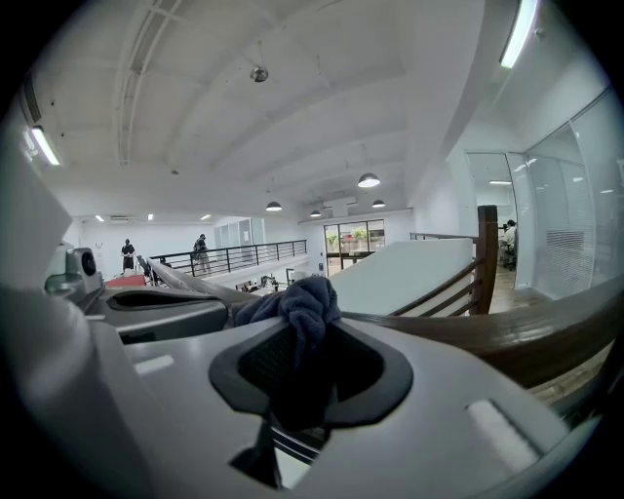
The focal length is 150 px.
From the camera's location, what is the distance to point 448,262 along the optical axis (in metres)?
1.102

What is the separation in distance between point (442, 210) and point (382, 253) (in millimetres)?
2168

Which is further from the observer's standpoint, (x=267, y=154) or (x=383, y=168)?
(x=383, y=168)

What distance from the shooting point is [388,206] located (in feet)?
19.295

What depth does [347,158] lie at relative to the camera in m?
3.981

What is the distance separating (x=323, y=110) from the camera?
2291 millimetres

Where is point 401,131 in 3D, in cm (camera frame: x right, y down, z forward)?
(201.2, -267.4, 264.7)

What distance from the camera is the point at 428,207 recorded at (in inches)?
128.59

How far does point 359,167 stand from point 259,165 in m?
3.176

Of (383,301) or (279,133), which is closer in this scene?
(383,301)

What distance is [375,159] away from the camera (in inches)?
156.75

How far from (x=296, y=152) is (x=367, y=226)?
434.1 cm

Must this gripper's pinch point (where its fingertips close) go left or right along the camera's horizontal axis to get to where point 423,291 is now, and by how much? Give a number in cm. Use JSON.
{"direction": "right", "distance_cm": 107.2}

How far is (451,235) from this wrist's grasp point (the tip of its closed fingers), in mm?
2969

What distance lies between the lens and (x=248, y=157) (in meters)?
3.591

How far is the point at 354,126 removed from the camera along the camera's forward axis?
270.3 cm

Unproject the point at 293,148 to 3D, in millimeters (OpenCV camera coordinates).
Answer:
(-570, -2560, 3484)

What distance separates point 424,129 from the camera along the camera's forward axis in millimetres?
1618

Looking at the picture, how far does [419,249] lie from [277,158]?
4201 mm

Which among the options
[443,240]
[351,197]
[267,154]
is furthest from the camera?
[351,197]

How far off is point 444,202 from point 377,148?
2336 millimetres

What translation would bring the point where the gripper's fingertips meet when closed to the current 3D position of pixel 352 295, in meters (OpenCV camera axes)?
(0.433, 0.533, 1.508)

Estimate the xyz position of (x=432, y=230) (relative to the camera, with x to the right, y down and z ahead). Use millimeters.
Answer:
(2970, -366, 3157)

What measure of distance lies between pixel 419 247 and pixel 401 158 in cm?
403.7

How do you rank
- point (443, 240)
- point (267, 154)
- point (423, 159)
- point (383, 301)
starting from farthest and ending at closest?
1. point (267, 154)
2. point (423, 159)
3. point (383, 301)
4. point (443, 240)

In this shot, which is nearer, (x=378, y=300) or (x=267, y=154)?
(x=378, y=300)

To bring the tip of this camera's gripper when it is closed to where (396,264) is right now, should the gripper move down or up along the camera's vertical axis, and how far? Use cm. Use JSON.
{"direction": "down", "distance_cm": 14.6}
